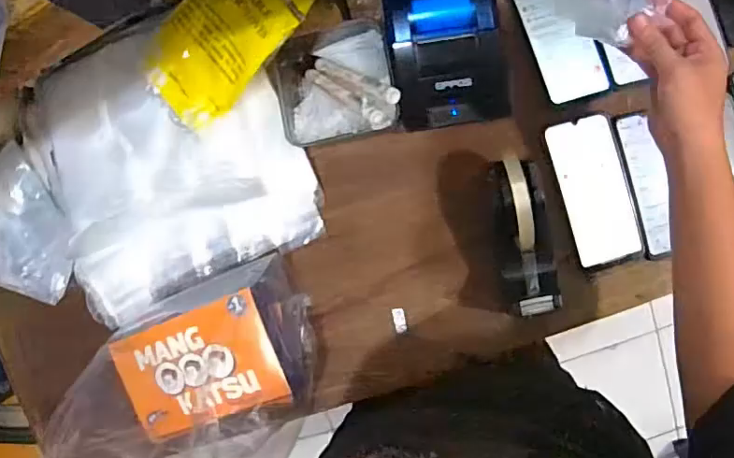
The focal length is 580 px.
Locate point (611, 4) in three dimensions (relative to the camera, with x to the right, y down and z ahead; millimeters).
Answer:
(192, -189, 417)

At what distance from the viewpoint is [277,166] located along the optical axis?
2.092 feet

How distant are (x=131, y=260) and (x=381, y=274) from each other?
30.4 centimetres

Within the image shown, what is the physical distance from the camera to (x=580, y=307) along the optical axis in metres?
0.61

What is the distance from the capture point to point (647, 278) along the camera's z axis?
58.9 centimetres

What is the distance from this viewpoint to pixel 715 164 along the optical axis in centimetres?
39.1

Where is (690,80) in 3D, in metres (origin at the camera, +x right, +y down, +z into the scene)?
(0.254, -0.127, 0.400)

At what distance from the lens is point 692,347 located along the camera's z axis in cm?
38.1

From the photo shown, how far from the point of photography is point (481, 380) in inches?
20.47

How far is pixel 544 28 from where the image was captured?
0.59 m

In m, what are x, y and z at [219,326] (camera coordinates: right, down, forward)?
(-0.143, 0.090, 0.536)

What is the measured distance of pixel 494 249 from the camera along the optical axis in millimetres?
608

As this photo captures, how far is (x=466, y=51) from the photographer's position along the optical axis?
0.55m
